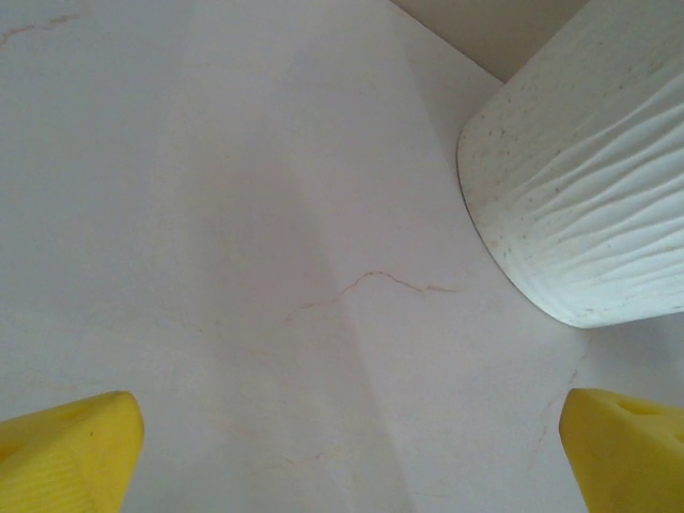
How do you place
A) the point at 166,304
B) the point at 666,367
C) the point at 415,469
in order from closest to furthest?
the point at 166,304 → the point at 415,469 → the point at 666,367

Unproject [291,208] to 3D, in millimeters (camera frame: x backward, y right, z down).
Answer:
(-239, -29, -27)

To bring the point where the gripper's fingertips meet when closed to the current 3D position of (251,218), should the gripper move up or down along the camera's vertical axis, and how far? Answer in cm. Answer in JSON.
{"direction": "up", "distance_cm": 5.5}

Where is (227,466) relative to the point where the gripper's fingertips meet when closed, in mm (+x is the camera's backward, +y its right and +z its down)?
(-76, -49, 51)

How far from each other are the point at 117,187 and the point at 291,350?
111mm

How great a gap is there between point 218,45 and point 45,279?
0.175 m

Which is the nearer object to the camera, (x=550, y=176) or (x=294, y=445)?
(x=294, y=445)

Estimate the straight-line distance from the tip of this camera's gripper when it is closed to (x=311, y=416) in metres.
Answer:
0.112

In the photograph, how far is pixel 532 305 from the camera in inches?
12.57

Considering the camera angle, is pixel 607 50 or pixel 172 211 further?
pixel 607 50

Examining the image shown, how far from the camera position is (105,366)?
162 mm

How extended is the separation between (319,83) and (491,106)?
0.455ft

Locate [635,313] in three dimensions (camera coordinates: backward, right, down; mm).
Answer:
(-295, 207, 41)

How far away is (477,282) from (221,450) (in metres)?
0.201

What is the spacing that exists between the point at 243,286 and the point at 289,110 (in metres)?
0.127

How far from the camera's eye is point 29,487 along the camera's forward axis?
0.210ft

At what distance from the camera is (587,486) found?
85 mm

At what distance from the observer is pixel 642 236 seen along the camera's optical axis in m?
0.242

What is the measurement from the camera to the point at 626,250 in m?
0.252

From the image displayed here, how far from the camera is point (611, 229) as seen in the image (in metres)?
0.250

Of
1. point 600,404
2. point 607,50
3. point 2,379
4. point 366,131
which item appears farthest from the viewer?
point 366,131

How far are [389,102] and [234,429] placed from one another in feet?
0.855

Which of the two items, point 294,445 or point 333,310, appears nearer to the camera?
point 294,445

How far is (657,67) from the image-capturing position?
21.5 centimetres

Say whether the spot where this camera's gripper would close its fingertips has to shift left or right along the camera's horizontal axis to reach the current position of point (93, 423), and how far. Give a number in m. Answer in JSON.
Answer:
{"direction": "left", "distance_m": 0.049}

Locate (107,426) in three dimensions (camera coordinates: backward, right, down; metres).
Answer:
(-0.083, -0.047, 0.034)

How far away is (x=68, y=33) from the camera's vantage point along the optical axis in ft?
0.691
